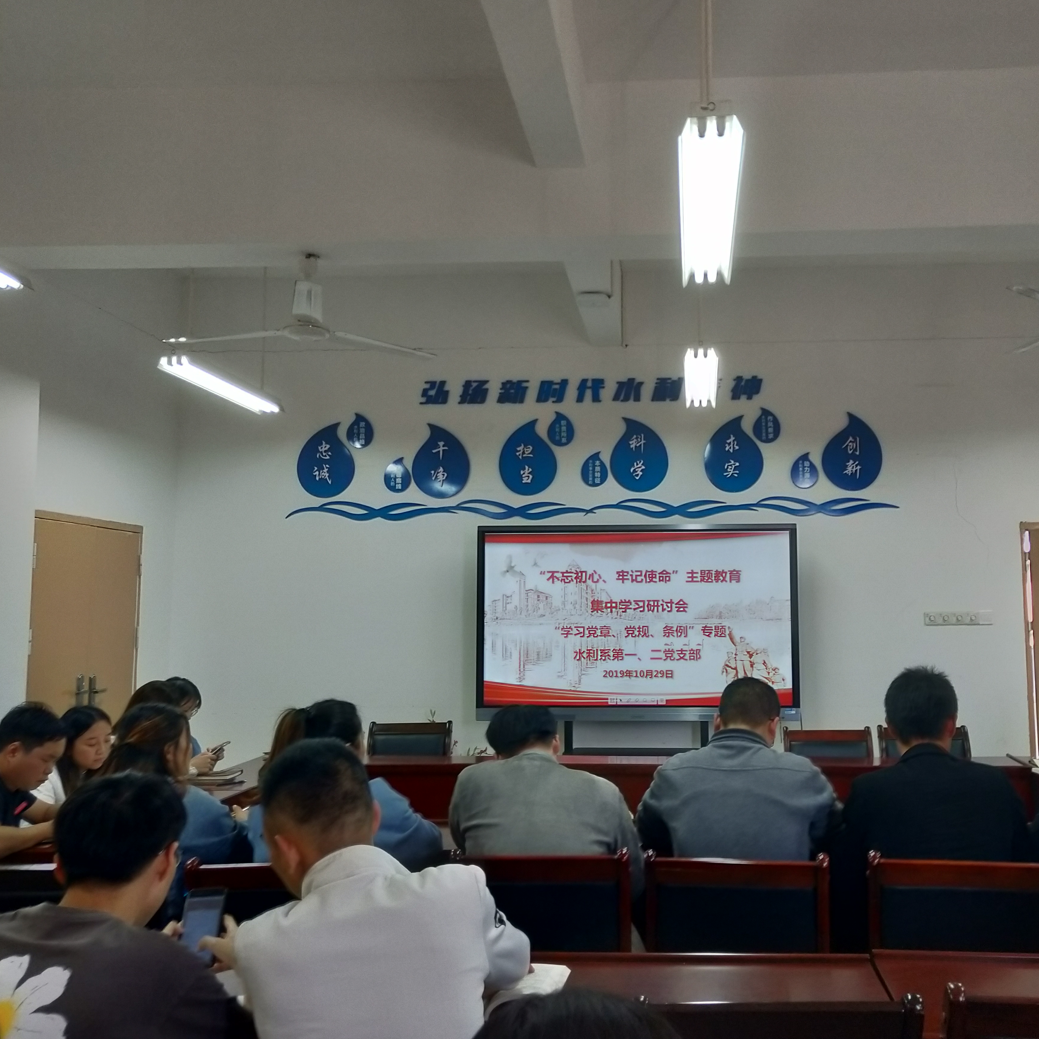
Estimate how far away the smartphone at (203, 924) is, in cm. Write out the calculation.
Edge pixels: (215, 888), (205, 964)
True size parallel to the image plane ≈ 15.2 cm
Size in the image = √((215 - 205)² + (964 - 888)²) = 77 px
Focal length ≈ 1000 px
Distance from the camera = focal length × true size / size in the image = 1000 × 15.2 / 77 = 197.4 cm
